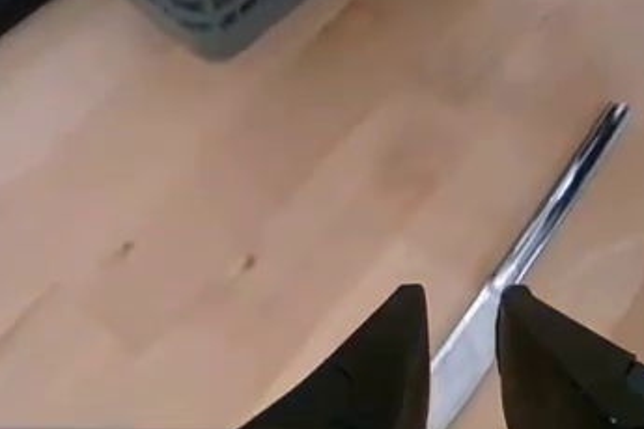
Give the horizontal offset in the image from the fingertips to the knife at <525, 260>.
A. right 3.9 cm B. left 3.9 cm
A.
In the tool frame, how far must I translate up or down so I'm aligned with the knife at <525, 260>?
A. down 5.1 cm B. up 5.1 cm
A.
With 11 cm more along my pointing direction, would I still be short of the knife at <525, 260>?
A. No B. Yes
B.
